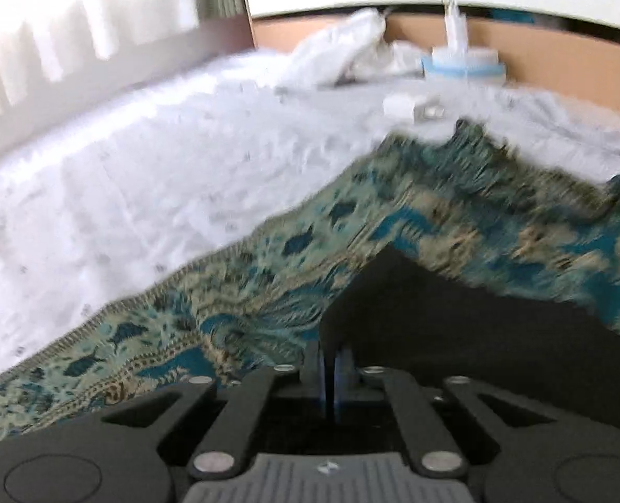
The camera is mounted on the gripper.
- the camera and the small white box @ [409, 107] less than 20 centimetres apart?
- no
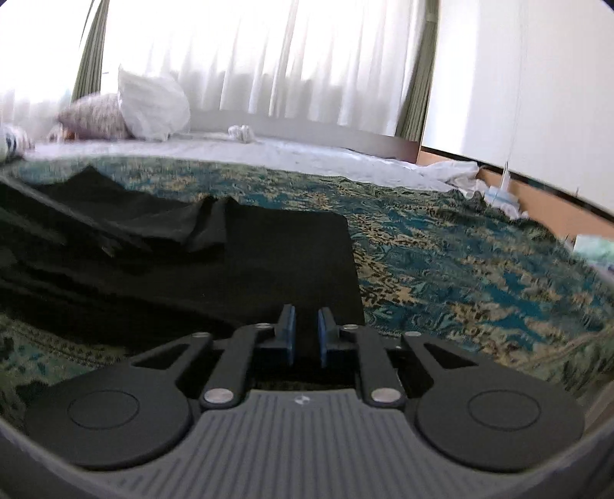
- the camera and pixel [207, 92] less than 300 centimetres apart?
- yes
